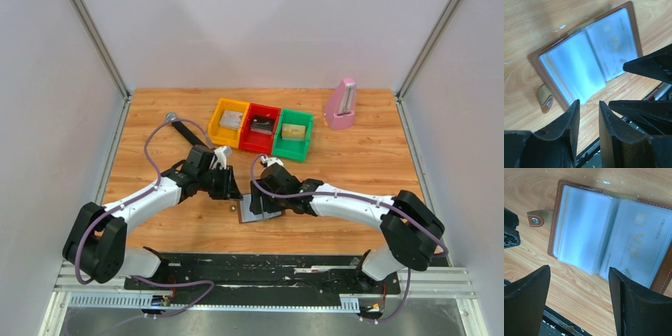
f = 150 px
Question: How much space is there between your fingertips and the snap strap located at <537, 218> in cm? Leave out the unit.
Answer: 9

